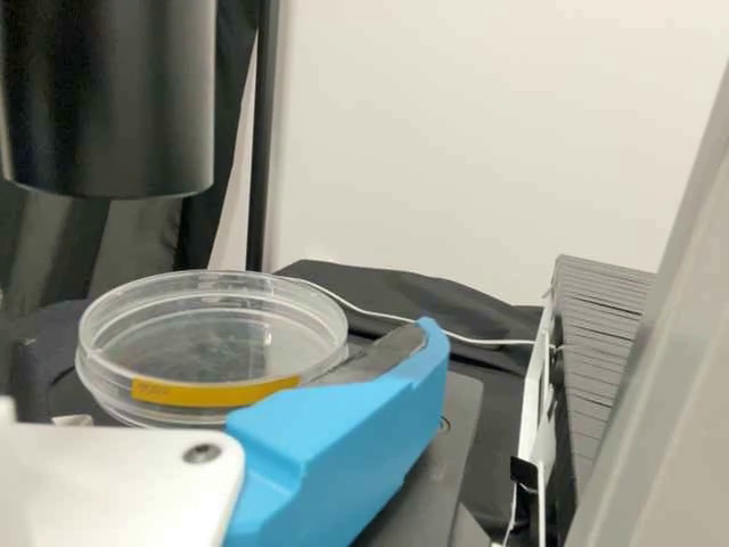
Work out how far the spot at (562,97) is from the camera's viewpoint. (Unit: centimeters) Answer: 70 centimeters.
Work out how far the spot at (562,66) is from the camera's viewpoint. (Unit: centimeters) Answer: 68 centimeters.
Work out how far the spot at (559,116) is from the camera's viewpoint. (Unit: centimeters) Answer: 71 centimeters.
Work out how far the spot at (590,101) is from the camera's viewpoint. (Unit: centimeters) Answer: 69 centimeters.
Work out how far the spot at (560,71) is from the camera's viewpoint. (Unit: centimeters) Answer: 68 centimeters.
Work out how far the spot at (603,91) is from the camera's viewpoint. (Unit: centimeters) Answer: 68 centimeters.
